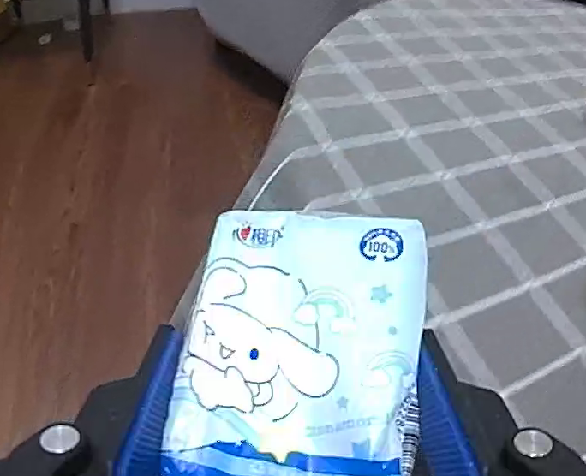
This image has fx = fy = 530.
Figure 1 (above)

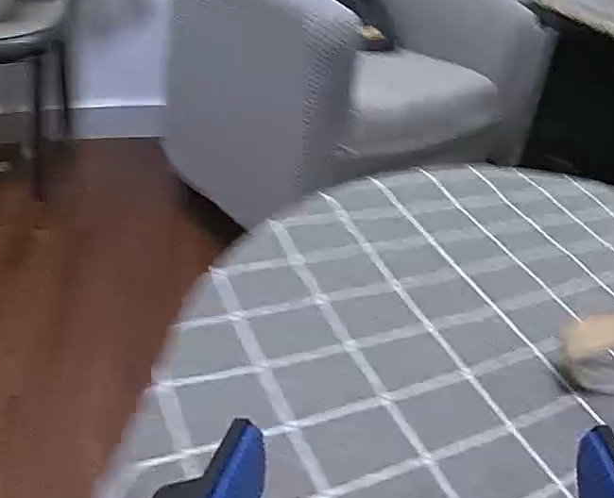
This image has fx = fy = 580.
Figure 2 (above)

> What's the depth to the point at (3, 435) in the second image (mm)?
766 mm
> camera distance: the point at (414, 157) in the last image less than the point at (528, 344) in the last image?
no
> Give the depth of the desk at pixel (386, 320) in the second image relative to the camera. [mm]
264 mm
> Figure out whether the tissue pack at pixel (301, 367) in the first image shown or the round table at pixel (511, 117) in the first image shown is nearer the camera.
the tissue pack
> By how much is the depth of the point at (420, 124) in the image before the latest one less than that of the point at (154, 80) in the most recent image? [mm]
1315 mm
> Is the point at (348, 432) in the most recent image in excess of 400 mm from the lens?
no
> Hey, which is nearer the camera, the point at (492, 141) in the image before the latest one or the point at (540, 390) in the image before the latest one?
the point at (540, 390) in the image before the latest one
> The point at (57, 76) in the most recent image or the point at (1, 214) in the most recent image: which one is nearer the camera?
the point at (1, 214) in the most recent image
